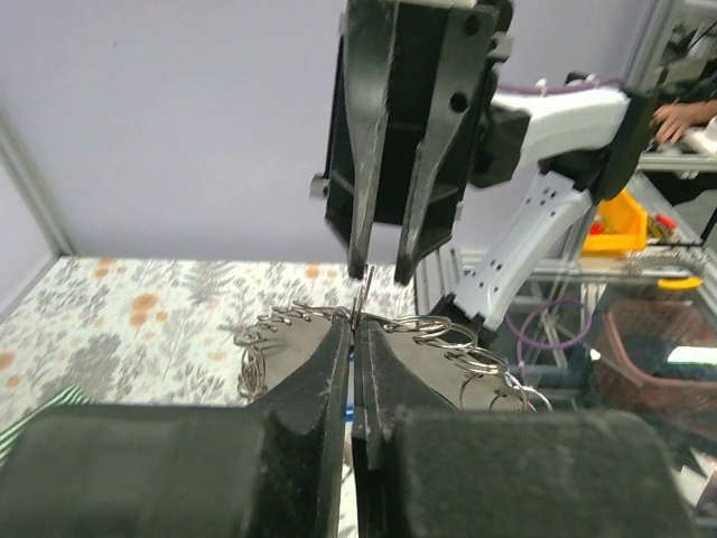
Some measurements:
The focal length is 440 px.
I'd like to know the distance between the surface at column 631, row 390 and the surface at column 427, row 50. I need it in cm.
67.2 centimetres.
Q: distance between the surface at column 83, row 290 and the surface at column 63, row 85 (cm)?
34.9 centimetres.
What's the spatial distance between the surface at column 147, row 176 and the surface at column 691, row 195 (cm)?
145.1 centimetres.
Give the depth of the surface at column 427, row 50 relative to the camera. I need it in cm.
18.6 centimetres.
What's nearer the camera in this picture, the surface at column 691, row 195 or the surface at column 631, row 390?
The surface at column 631, row 390.
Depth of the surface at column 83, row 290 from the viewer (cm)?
79.1 centimetres.
